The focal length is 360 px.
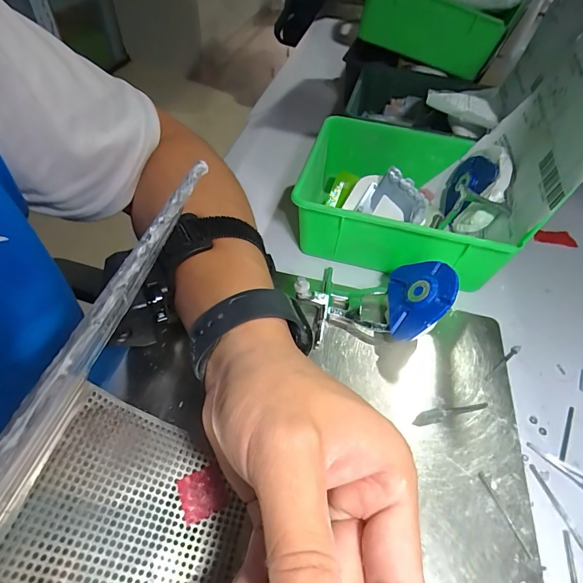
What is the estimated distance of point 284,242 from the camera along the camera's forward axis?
348 mm

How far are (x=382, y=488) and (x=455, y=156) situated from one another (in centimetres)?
32.6

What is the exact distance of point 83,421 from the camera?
0.171 metres

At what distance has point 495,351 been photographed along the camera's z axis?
27.2 centimetres

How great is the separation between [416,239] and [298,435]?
0.195 metres

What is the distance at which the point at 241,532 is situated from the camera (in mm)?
185

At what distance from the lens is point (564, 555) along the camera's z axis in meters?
0.194

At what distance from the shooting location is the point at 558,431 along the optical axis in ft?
0.776

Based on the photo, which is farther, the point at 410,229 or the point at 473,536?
the point at 410,229

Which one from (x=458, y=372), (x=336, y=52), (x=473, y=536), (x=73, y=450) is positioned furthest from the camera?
(x=336, y=52)

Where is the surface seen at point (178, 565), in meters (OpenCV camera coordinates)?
(-0.054, 0.130, 0.172)

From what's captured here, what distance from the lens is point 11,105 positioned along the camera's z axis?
19.9 centimetres

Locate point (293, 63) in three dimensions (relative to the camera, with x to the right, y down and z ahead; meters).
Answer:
(0.005, -0.635, 1.014)

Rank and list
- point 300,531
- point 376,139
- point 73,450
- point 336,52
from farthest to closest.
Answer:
point 336,52 → point 376,139 → point 73,450 → point 300,531

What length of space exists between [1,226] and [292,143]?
1.144 feet

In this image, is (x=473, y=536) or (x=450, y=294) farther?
(x=450, y=294)

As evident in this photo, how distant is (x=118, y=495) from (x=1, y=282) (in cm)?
14.2

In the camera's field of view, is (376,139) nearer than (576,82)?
No

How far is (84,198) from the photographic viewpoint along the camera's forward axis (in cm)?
25.1

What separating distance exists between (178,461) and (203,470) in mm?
14

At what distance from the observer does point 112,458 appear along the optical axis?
17.7 cm

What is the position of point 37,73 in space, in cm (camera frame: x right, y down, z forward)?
(-14.6, -12.5, 20.9)

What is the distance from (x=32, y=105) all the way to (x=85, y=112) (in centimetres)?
3.2
